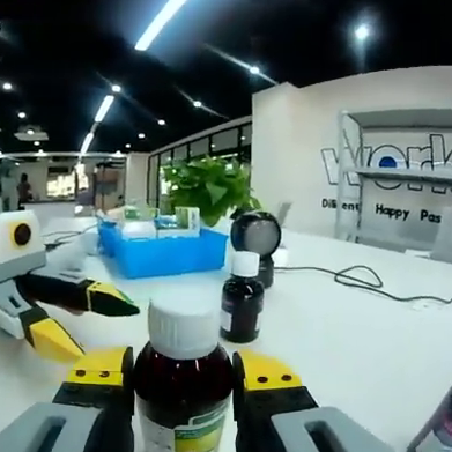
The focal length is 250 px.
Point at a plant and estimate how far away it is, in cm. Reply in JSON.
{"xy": [210, 185], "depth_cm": 75.3}
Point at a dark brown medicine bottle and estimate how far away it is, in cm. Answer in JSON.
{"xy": [183, 373], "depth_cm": 8.3}
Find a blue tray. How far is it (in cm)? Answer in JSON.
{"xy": [154, 256], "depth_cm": 46.6}
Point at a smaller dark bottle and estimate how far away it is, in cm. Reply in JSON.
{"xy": [242, 289], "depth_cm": 25.0}
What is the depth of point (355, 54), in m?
1.73
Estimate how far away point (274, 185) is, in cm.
314.5
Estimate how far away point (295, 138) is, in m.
2.88
